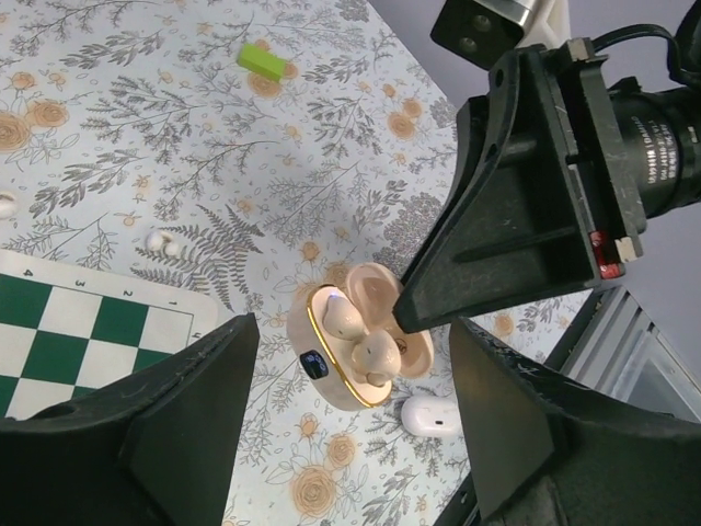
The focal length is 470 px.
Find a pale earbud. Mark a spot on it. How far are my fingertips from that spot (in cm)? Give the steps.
Where the fingertips would meet: pixel (351, 327), depth ≈ 14.9 cm
Pale earbud: pixel (344, 323), depth ≈ 18.0 cm
Ahead = object depth - fingertip depth = 18.0 - 14.9 = 3.1 cm
Right of the fingertips ≈ -0.3 cm
Down from the fingertips ≈ 0.3 cm
Total distance = √(ahead² + right² + down²) = √(3.1² + (-0.3)² + 0.3²) = 3.1 cm
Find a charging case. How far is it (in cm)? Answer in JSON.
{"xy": [374, 285], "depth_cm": 19.6}
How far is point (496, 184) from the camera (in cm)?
19.2
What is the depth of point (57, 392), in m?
0.35
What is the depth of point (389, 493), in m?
0.44
